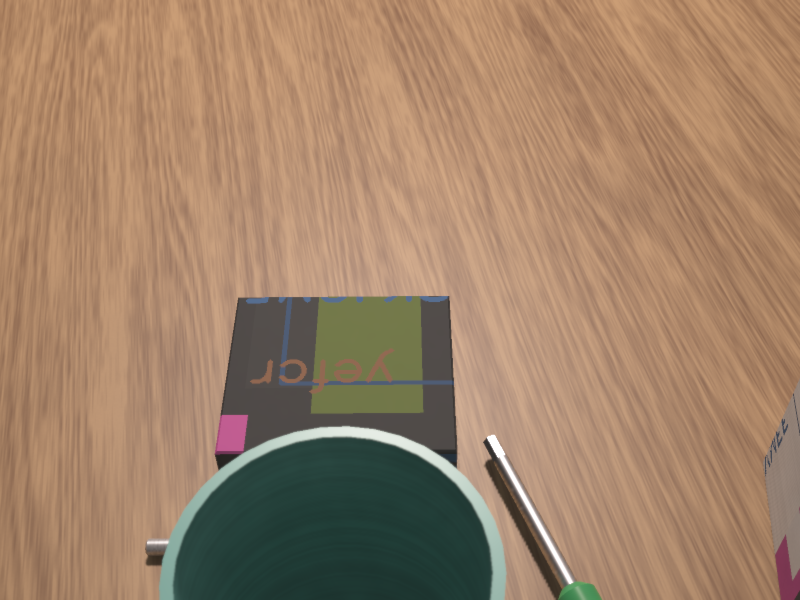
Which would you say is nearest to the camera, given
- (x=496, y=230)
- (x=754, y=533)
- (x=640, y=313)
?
(x=754, y=533)

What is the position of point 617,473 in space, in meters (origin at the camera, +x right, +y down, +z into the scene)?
(0.080, 0.064, 0.371)

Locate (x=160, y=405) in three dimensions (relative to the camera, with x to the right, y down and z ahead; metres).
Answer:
(-0.094, 0.041, 0.395)

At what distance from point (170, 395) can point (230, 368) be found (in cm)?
4.0

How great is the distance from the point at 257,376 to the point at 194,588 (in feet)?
0.43

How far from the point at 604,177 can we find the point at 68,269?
10.03 inches

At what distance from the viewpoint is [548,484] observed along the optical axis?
368 mm

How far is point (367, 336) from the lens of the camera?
1.255 feet

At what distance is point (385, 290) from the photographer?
437mm

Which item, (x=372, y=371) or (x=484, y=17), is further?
(x=484, y=17)

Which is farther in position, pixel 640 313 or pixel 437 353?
pixel 640 313

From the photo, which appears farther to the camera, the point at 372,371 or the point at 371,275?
the point at 371,275

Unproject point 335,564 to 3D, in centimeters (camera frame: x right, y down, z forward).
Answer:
(-1.9, 7.8, 29.7)

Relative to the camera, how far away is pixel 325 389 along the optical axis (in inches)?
14.36

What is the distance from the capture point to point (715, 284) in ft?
1.44

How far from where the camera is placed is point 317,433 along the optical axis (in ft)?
0.83

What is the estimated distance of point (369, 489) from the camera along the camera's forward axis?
0.27 meters

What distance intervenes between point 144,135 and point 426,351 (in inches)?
8.78

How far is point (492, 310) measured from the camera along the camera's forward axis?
16.87 inches

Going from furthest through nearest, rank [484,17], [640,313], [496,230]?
[484,17]
[496,230]
[640,313]

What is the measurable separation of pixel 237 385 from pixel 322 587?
9.0cm

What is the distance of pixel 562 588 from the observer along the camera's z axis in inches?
13.02

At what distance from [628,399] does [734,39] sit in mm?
278
